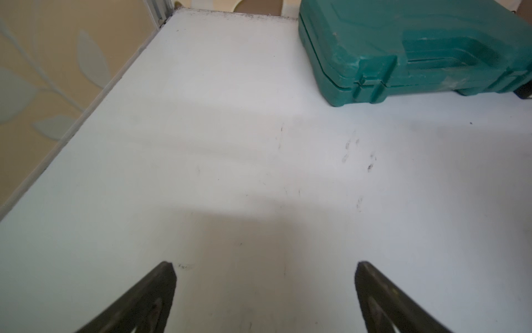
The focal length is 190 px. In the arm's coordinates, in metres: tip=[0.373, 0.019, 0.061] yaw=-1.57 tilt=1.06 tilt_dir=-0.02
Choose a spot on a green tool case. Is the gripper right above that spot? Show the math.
Green tool case: pixel (403, 51)
Where the gripper would land: (263, 280)
Error right in the image ~ 0.132 m
Error up in the image ~ 0.171 m
Image right, in the arm's axes = (cos(yaw), sin(yaw)) = (cos(-1.57), sin(-1.57)) = (0.001, -1.000)
Image up, in the arm's axes = (-sin(yaw), cos(yaw)) = (1.000, 0.001)
Move = error right * image right + error up * image up = 0.132 * (0.001, -1.000) + 0.171 * (1.000, 0.001) = (0.171, -0.132) m
Target = tip + move = (0.373, 0.019) + (0.171, -0.132) = (0.544, -0.113) m
Distance to move = sqrt(0.171**2 + (-0.132)**2) = 0.216 m
Lined up (within 0.02 m)? 0.216 >= 0.02, so no
